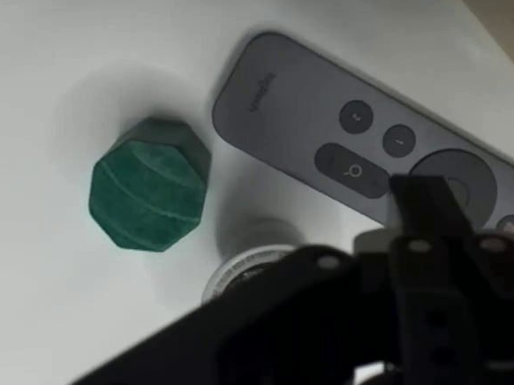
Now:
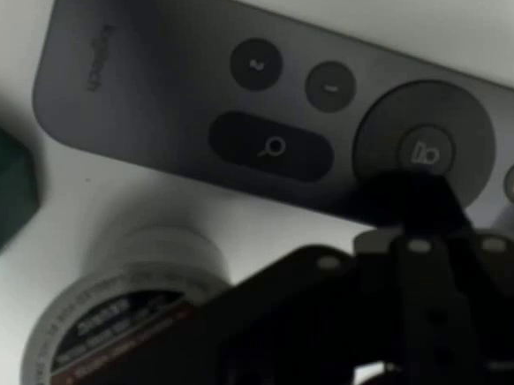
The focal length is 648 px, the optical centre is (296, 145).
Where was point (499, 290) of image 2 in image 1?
on the gripper
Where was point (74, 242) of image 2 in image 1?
[220, 218]
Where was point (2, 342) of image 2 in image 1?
[157, 271]
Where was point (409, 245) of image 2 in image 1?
on the gripper
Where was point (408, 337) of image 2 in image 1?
on the gripper
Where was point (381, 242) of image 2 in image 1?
on the gripper
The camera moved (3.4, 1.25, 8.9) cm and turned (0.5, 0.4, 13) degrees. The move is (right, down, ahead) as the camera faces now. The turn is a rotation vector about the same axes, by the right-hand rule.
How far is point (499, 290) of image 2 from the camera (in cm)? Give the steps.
In image 1: it moves with the camera, so can't triangulate
Depth by eye ≈ 11.1 cm
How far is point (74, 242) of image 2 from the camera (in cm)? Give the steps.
In image 1: (220, 218)
Lens distortion: small
Without the rotation = (220, 218) rotated by (-0.5, -0.4, -13) degrees = (234, 240)
Disparity in x = 234 - 74 = 160 px
Pixels from centre = 234 - 296 = -62 px
Depth = (focal length · move right - pixels from centre · move ahead) / disparity = (648 · 3.4 - (-62) · 8.9) / 160 = (2203.2 - (-551.8)) / 160 = 2755 / 160 = 17.2 cm
